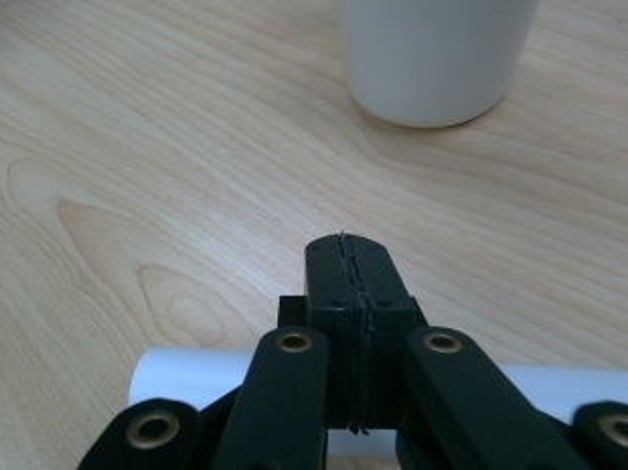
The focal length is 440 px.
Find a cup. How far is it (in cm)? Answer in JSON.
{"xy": [432, 49], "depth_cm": 14.4}
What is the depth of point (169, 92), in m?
0.21
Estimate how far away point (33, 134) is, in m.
0.21
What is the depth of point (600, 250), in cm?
14.1
